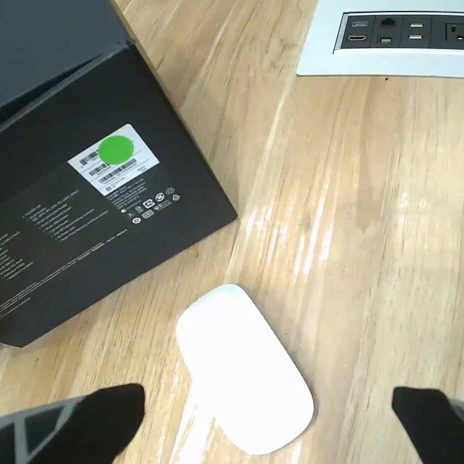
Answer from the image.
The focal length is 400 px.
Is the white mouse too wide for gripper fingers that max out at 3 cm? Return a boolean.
True
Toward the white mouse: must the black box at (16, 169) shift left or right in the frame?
right
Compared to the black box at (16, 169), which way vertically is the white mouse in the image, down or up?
down
